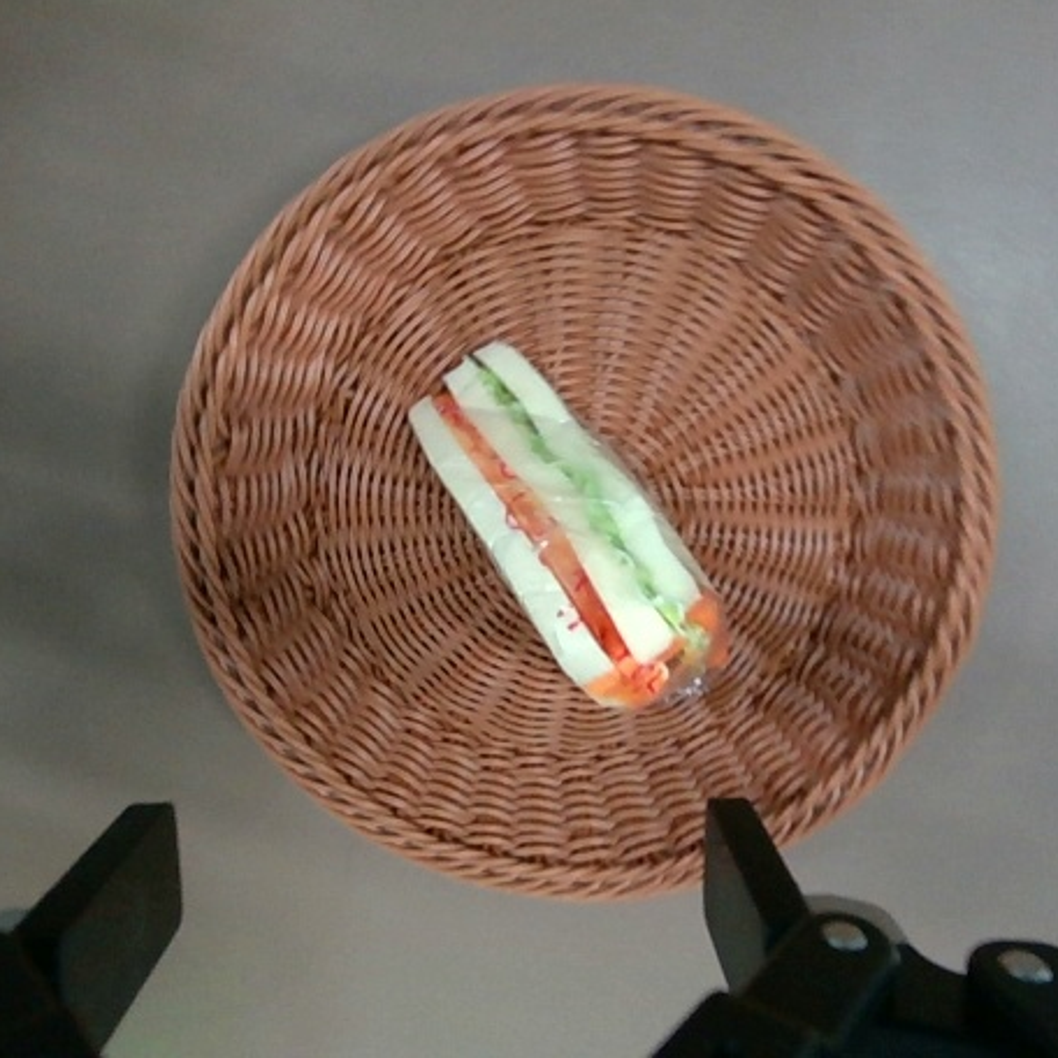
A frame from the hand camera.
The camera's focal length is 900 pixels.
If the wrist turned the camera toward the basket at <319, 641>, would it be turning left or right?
left
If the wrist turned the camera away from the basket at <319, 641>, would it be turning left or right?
right
